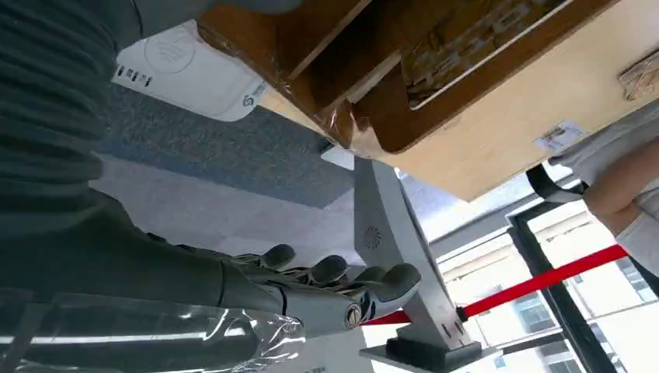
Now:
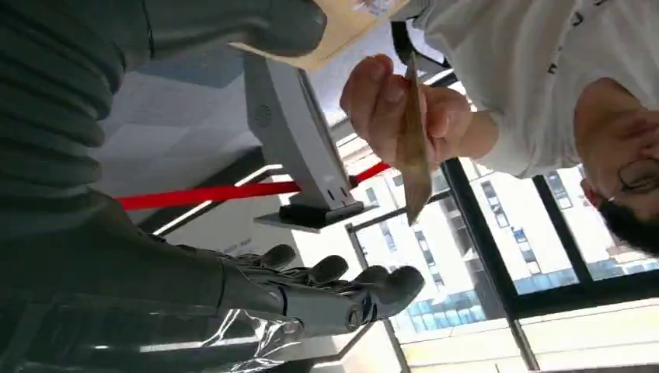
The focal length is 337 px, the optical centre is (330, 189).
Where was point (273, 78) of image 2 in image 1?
[382, 202]
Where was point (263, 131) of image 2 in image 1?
[369, 253]
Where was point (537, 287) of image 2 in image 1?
out of view
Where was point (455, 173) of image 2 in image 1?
[568, 311]
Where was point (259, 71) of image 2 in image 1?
[369, 194]
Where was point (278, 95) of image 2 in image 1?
[388, 218]
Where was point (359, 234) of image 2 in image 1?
out of view
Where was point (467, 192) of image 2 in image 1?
[588, 336]
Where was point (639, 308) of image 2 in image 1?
out of view
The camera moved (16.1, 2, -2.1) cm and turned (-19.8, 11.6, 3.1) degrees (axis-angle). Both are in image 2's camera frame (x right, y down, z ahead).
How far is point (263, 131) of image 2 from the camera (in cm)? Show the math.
In image 1: (369, 253)
Lens distortion: small
Corrected for the turn = (369, 253) rotated by (19.8, -11.6, -3.1) degrees = (300, 135)
Disparity in x = 300 - 263 = 37 px
Pixels from centre = 300 - 330 = -30 px
Depth = (focal length * move right - pixels from centre * move ahead) / disparity = (337 * 16.1 - (-30) * (-2.1)) / 37 = (5425.7 - 63) / 37 = 5362.7 / 37 = 144.9 cm
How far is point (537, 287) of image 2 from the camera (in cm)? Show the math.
In image 1: out of view, so can't triangulate
Depth ≈ 299.9 cm
